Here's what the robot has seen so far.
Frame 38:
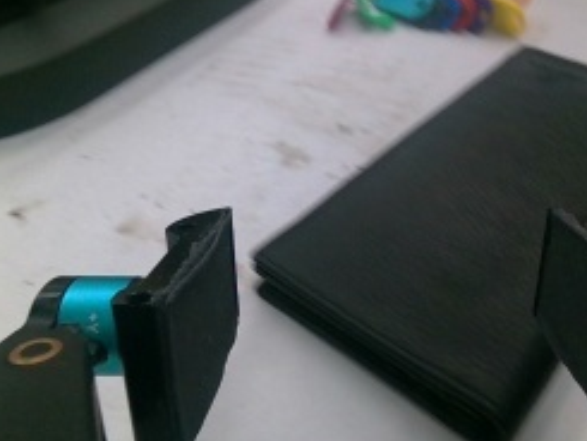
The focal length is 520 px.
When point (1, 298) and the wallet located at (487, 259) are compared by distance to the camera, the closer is the wallet located at (487, 259).
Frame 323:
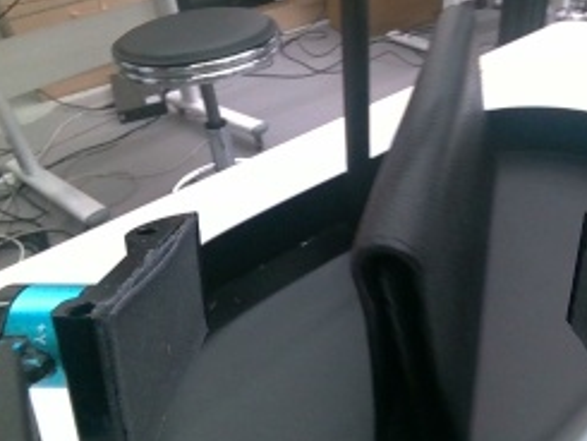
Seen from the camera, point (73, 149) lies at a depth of 1906 mm.
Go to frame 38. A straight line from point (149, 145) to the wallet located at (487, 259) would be 168 mm long.
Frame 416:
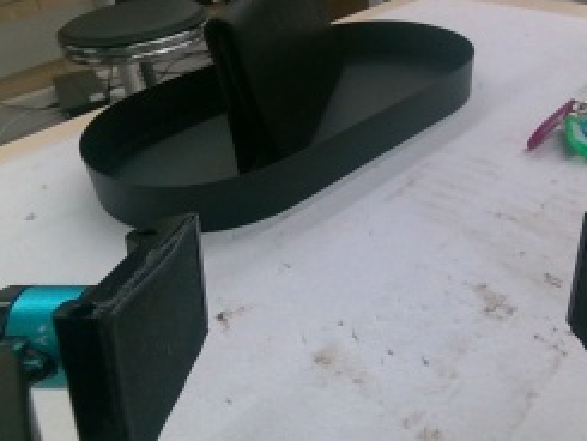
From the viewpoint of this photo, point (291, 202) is 289 mm away.
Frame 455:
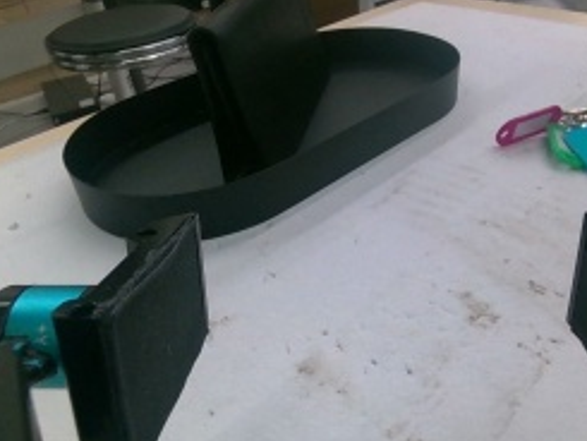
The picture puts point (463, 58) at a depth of 457 mm.
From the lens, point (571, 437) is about 163 mm away.
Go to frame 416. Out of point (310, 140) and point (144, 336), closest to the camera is point (144, 336).
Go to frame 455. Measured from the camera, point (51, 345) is 81 mm away.
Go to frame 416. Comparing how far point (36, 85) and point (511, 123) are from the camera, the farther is point (36, 85).
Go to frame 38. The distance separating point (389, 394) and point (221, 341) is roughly 71 mm.
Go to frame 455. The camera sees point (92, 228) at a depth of 303 mm.
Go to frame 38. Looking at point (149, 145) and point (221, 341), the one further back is point (149, 145).
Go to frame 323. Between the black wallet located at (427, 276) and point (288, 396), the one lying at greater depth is point (288, 396).
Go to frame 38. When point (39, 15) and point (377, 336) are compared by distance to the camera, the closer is point (377, 336).
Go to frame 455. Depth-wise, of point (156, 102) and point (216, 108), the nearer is point (216, 108).
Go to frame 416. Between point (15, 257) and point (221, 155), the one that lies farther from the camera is point (221, 155).
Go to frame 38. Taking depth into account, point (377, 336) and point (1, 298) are 135 mm apart.
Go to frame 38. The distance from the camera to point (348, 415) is 144 mm.
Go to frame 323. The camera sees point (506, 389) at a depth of 185 mm.
